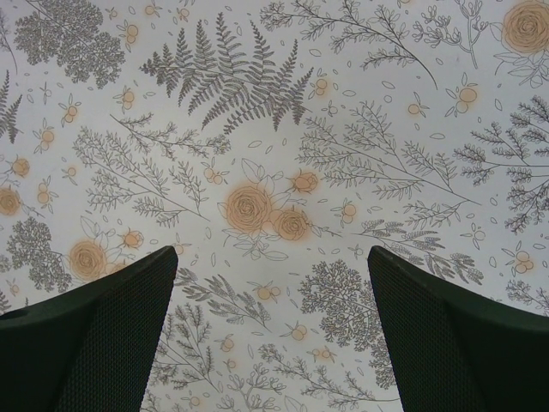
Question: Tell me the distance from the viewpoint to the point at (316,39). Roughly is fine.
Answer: 283 mm from the camera.

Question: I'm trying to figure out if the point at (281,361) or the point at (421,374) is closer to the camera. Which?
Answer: It's the point at (421,374).

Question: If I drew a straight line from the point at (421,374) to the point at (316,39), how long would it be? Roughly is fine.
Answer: My estimate is 267 mm.

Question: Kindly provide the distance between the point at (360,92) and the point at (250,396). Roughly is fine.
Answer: Looks like 292 mm.

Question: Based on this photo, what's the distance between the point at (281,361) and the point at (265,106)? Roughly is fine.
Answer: roughly 229 mm

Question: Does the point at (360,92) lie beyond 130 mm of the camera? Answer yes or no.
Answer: yes

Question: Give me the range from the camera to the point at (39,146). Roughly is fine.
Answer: I'd estimate 330 mm.

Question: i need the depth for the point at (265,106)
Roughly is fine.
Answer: About 293 mm from the camera.

